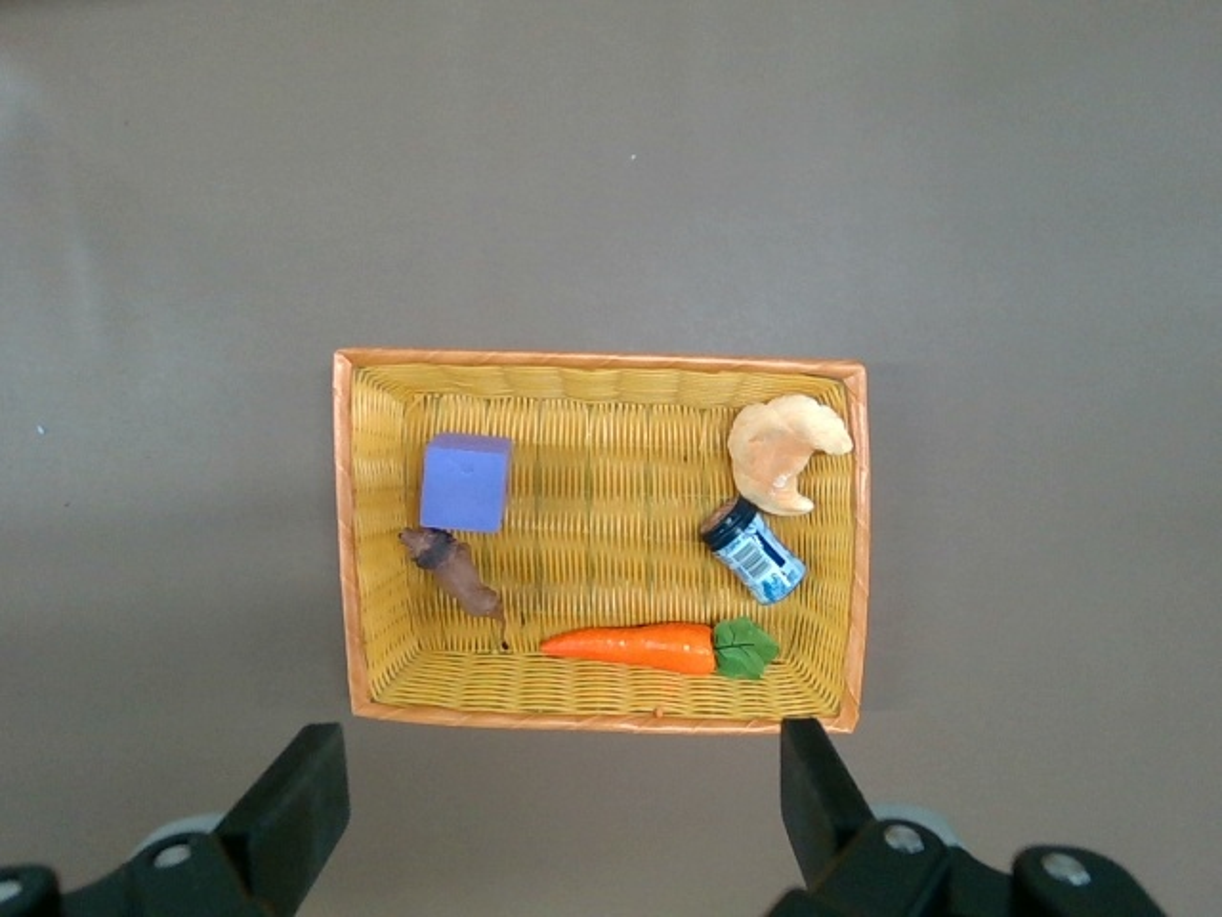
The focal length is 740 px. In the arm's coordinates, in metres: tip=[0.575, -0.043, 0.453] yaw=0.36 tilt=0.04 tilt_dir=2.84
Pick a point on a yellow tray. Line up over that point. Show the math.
Yellow tray: at (621, 463)
Spot straight below the gripper: (615, 485)
Error right in the picture ~ 0.005 m
Error up in the picture ~ 0.018 m
Picture right, in the arm's axes = (cos(yaw), sin(yaw)) = (cos(0.36), sin(0.36)) = (0.936, 0.352)
Picture up, in the arm's axes = (-sin(yaw), cos(yaw)) = (-0.352, 0.936)
Move = error right * picture right + error up * picture up = 0.005 * (0.936, 0.352) + 0.018 * (-0.352, 0.936) = (-0.002, 0.019) m
Goal = tip + move = (0.575, -0.043) + (-0.002, 0.019) = (0.573, -0.024) m
Distance to move = sqrt((-0.002)**2 + 0.019**2) = 0.019 m
Lined up already (within 0.02 m)? 0.019 < 0.02, so yes
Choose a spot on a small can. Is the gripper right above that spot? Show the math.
Small can: at (736, 530)
Spot straight below the gripper: (615, 485)
Error right in the picture ~ 0.093 m
Error up in the picture ~ -0.030 m
Picture right, in the arm's axes = (cos(yaw), sin(yaw)) = (cos(0.36), sin(0.36)) = (0.936, 0.352)
Picture up, in the arm's axes = (-sin(yaw), cos(yaw)) = (-0.352, 0.936)
Move = error right * picture right + error up * picture up = 0.093 * (0.936, 0.352) + (-0.030) * (-0.352, 0.936) = (0.098, 0.005) m
Goal = tip + move = (0.575, -0.043) + (0.098, 0.005) = (0.673, -0.038) m
Distance to move = sqrt(0.098**2 + 0.005**2) = 0.098 m
Lined up (within 0.02 m)? 0.098 >= 0.02, so no
